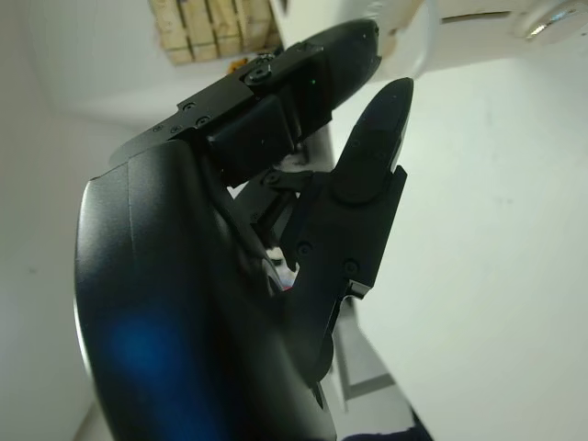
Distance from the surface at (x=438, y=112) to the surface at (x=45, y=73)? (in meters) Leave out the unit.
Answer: 3.282
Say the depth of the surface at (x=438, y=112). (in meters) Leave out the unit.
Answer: 0.287
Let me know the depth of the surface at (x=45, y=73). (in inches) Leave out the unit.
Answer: 92.7
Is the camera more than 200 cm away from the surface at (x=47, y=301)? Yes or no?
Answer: Yes
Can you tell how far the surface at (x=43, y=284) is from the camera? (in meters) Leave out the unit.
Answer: 2.366
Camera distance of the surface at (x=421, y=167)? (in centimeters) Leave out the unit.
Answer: 33.8
